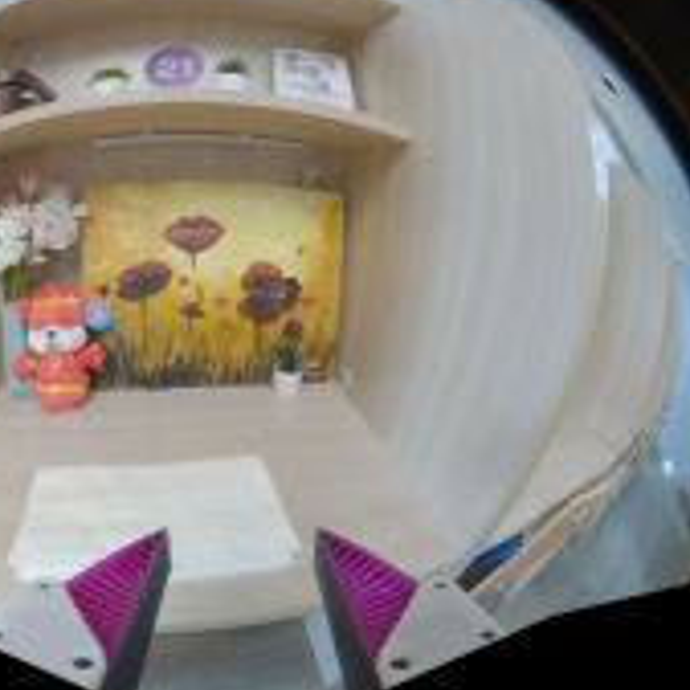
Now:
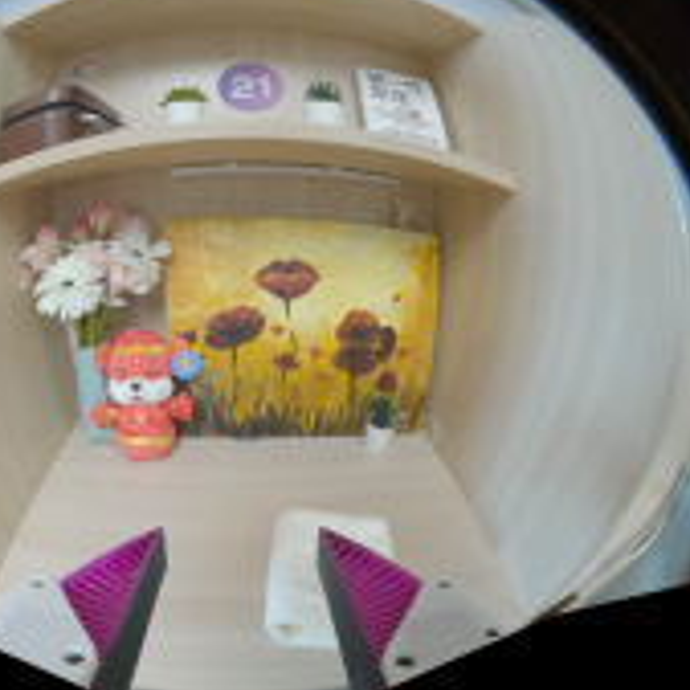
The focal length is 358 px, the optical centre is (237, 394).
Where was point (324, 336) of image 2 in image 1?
[229, 287]
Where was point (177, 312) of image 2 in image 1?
[92, 268]
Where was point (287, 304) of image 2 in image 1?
[193, 257]
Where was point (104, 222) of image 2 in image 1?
[32, 187]
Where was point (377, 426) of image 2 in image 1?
[285, 372]
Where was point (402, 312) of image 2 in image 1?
[305, 263]
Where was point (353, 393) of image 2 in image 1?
[259, 341]
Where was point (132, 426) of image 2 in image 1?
[48, 375]
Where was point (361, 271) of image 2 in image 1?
[264, 226]
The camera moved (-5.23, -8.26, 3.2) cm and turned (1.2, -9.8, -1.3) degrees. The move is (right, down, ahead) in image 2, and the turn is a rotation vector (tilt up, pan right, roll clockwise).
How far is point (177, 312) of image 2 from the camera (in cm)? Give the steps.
In image 1: (92, 268)
Lens distortion: too large to triangulate
Depth: about 59.7 cm
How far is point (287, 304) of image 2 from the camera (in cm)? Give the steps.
In image 1: (193, 257)
Lens distortion: too large to triangulate
Depth: about 58.8 cm
